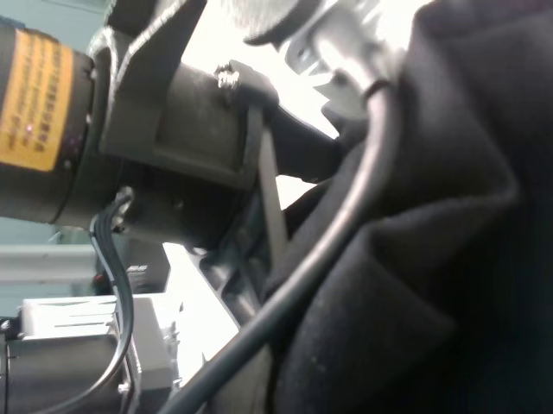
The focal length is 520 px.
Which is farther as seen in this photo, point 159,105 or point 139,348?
point 139,348

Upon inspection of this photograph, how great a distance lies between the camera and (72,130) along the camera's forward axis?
15.0cm

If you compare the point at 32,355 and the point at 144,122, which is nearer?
the point at 144,122

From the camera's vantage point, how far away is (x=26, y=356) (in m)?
0.403

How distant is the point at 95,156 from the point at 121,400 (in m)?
0.315

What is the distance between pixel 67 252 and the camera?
123.0 centimetres

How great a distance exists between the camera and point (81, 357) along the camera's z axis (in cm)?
41.9

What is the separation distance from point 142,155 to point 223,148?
27mm

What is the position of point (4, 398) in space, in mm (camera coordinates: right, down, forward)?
(-195, 135, 377)

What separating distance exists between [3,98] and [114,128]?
3.0 centimetres

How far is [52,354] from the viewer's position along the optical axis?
16.24 inches

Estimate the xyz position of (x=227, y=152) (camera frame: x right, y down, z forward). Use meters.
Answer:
(-0.016, -0.018, 0.166)

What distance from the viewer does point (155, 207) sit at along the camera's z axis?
168 mm

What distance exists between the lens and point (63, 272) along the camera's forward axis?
4.039 ft

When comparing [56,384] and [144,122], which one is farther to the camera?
[56,384]

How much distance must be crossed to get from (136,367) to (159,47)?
331mm

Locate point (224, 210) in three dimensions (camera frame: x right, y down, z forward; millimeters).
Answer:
(-18, 0, 176)

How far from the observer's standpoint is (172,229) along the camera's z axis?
0.176m

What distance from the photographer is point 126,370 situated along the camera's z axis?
421mm
